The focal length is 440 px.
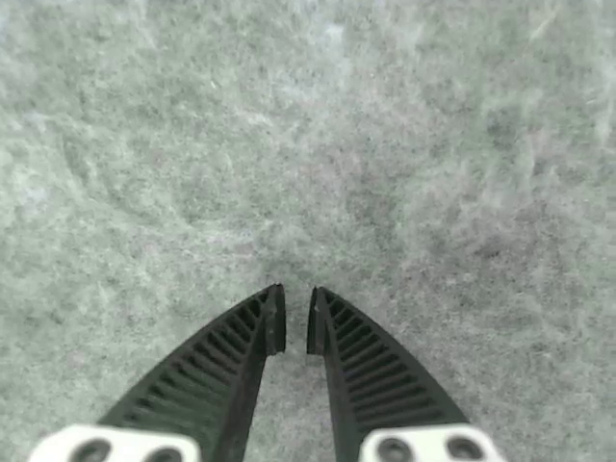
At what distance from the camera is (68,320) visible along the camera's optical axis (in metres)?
0.12

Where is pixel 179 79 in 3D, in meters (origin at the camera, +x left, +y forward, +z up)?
(0.035, 0.123, 0.041)

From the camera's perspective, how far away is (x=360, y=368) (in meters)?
0.09

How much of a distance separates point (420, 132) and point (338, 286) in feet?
0.17

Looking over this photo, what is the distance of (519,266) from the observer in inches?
5.36

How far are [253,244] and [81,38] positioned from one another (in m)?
0.07

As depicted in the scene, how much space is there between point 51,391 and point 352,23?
135 millimetres

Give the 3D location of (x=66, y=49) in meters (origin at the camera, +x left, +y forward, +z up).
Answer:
(0.065, 0.120, 0.048)

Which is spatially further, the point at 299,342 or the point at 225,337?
the point at 299,342

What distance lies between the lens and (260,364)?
0.11m

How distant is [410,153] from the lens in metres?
0.13

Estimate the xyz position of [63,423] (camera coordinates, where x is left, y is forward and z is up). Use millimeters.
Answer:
(68, 124, -57)

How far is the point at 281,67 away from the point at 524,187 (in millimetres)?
81

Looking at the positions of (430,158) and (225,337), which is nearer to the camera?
(225,337)

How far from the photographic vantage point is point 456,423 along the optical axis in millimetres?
81

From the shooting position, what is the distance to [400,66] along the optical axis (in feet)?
0.42

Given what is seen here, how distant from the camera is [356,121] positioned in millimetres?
129

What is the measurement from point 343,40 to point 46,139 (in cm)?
8.7

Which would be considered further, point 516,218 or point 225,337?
point 516,218

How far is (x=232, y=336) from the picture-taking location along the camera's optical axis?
0.10 m

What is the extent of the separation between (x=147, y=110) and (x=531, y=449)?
0.16m
